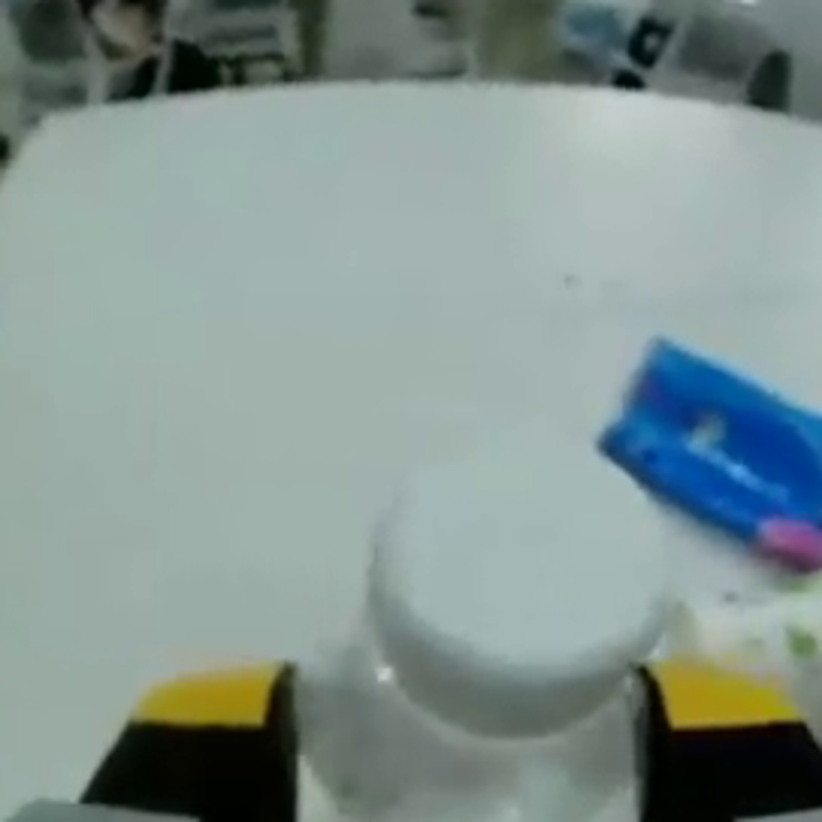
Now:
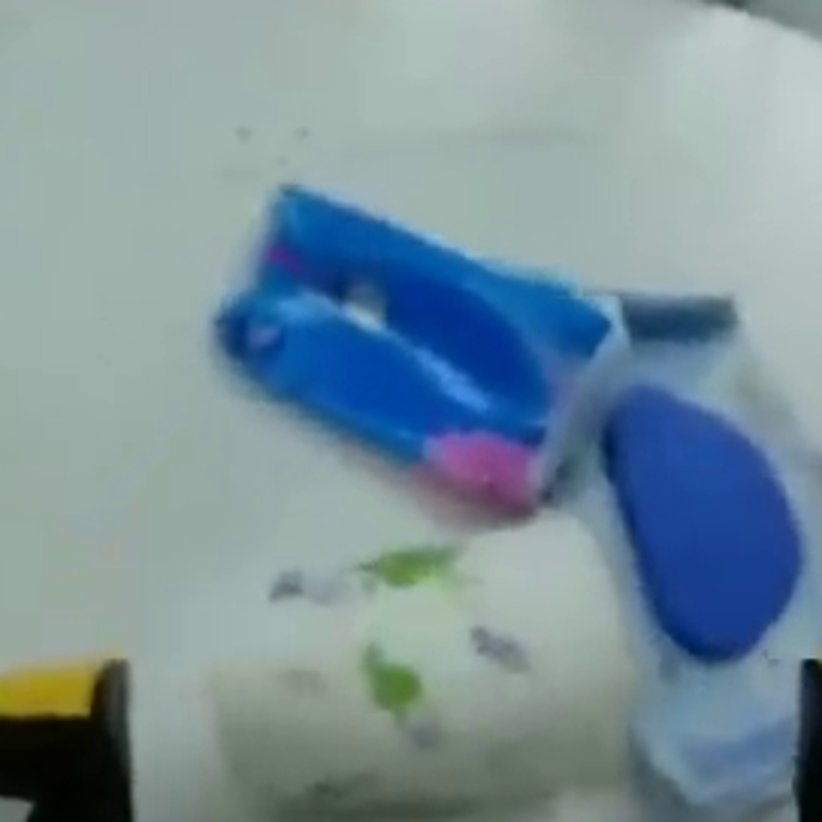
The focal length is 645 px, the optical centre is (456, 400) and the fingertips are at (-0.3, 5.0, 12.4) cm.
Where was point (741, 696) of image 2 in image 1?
out of view
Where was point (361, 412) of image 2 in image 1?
[714, 503]
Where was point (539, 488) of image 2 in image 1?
out of view
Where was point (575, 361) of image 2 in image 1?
out of view
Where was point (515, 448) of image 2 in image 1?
[814, 530]
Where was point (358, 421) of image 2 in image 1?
[713, 509]
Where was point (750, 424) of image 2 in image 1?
out of view
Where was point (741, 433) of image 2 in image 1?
out of view
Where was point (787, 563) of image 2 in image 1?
out of view
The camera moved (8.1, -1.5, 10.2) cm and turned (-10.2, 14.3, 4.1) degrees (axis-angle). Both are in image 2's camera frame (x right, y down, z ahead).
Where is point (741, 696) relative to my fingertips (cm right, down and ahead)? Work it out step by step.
In image 1: out of view, so can't triangulate
Estimated depth ≈ 17.6 cm
Right of the camera ≈ 9.1 cm
Down from the camera ≈ 9.5 cm
Offset = (right, down, depth) - fingertips = (9.1, 9.5, 17.6) - (-0.3, 5.0, 12.4) = (9.4, 4.5, 5.2) cm
If I closed now, would that point be between the fingertips? no
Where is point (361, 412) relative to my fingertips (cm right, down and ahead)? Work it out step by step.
In image 1: (714, 503)
Lens distortion: too large to triangulate
Estimated depth ≈ 21.2 cm
Right of the camera = (x - centre x) · depth / focal length = (361 - 456) · 21.2 / 645 = -3.1 cm
Down from the camera = (y - centre y) · depth / focal length = (412 - 400) · 21.2 / 645 = 0.4 cm
Offset = (right, down, depth) - fingertips = (-3.1, 0.4, 21.2) - (-0.3, 5.0, 12.4) = (-2.8, -4.6, 8.8) cm
If I closed now, would that point be between the fingertips? no
